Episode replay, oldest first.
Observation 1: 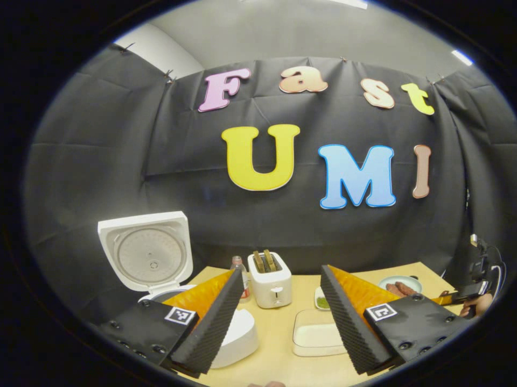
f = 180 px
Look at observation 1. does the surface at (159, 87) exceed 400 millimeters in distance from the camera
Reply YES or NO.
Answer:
YES
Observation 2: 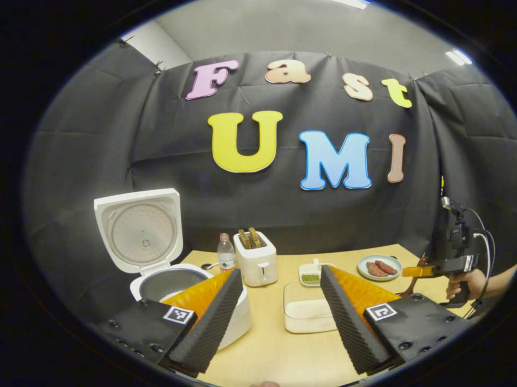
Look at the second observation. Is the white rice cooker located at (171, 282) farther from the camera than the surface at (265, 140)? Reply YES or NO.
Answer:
NO
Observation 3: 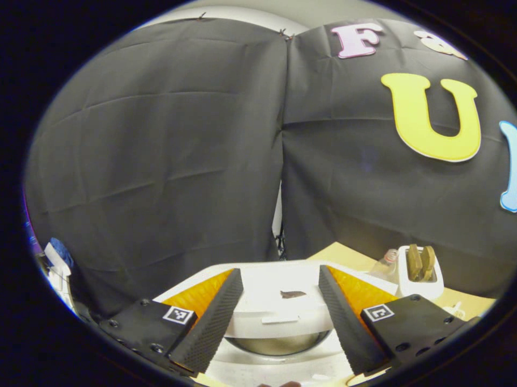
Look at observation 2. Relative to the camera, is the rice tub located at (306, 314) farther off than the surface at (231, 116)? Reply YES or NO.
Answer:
NO
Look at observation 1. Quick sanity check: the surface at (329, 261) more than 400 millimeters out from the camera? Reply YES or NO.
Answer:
YES
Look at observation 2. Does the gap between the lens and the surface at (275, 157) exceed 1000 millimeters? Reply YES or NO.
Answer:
NO
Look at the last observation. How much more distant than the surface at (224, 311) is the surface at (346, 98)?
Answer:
Roughly 333 millimeters.
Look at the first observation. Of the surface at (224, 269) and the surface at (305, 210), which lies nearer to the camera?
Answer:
That's the surface at (305, 210).
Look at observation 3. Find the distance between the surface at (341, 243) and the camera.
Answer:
I'd say 551 millimeters.
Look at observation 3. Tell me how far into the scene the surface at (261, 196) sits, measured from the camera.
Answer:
Somewhere near 617 millimeters.
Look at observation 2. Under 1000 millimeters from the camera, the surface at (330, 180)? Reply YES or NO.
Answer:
YES
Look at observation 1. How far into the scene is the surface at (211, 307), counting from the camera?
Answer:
The camera is 81 millimeters from the surface at (211, 307).
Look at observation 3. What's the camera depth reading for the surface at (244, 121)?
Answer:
The surface at (244, 121) sits about 527 millimeters away.
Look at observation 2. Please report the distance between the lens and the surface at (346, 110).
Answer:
716 millimeters from the camera.
